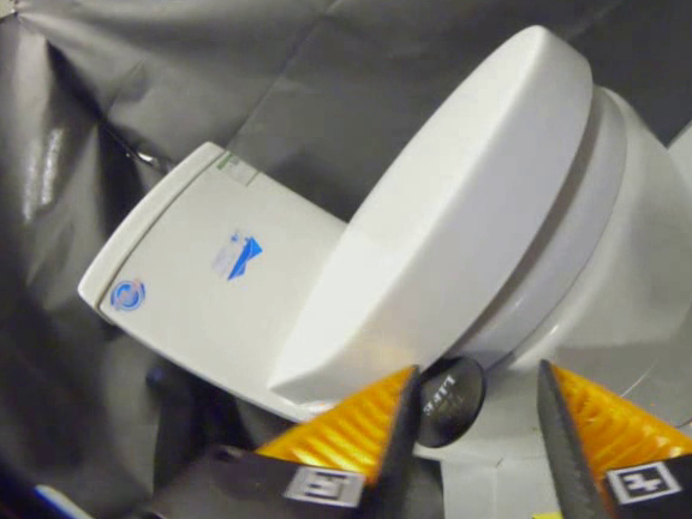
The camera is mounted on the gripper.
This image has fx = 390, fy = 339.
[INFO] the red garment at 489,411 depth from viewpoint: Not in view
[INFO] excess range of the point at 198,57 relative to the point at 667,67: 9.1 inches
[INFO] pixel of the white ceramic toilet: 634,276
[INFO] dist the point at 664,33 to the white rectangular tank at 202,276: 32.1 inches
